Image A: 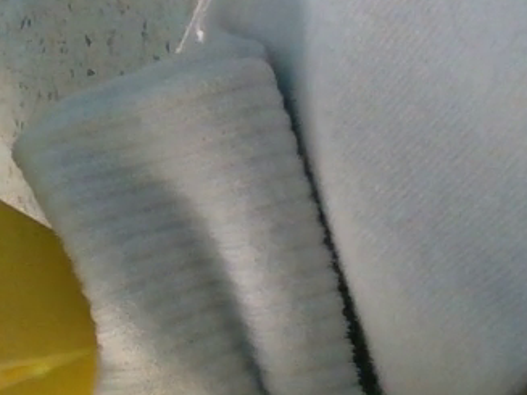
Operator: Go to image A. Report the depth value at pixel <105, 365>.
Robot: roughly 9.2 centimetres
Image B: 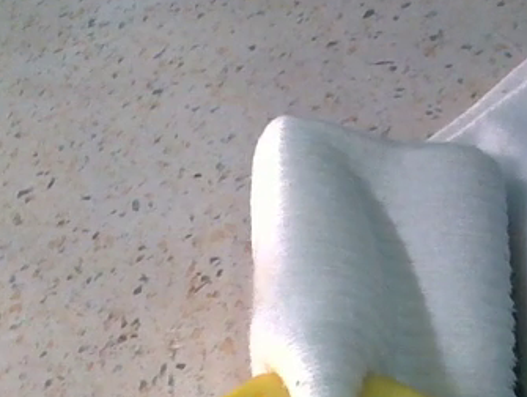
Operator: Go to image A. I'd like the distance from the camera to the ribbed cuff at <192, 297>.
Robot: roughly 8.9 centimetres
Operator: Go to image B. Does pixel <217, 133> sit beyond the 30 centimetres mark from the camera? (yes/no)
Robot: no
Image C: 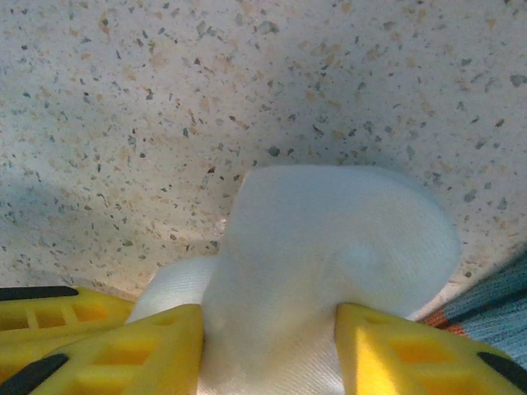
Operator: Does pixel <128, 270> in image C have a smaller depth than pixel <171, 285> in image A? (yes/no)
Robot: no
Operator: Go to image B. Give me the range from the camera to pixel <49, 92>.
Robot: roughly 23.8 centimetres
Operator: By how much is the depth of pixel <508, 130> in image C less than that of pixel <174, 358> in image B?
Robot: 5.5 centimetres
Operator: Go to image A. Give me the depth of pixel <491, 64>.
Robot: roughly 7.4 centimetres
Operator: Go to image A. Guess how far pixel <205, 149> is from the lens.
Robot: roughly 8.9 centimetres
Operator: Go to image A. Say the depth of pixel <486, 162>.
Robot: roughly 7.6 centimetres
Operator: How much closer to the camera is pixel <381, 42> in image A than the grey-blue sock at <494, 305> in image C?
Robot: 2.1 centimetres
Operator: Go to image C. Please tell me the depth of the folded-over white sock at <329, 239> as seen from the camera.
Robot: roughly 9.0 centimetres
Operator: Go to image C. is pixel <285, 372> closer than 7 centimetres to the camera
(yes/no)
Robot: no
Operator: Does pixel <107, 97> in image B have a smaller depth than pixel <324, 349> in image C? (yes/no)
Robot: no
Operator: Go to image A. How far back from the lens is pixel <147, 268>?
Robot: roughly 8.8 centimetres
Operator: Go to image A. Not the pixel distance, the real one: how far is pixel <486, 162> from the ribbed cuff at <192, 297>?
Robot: roughly 4.3 centimetres
